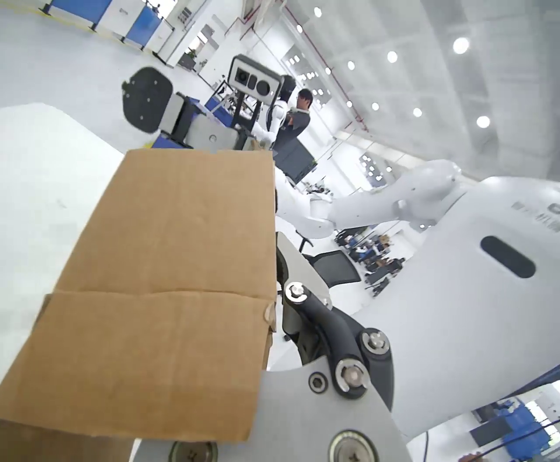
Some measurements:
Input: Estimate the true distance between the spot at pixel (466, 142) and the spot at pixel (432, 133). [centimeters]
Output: ~88.5 cm
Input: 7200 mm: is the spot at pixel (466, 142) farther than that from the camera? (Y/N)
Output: N
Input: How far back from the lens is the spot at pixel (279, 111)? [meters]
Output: ~2.163 m
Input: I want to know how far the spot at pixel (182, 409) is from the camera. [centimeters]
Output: ~4.9 cm
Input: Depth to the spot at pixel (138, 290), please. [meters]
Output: ~0.067 m
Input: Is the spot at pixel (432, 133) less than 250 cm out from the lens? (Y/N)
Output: N
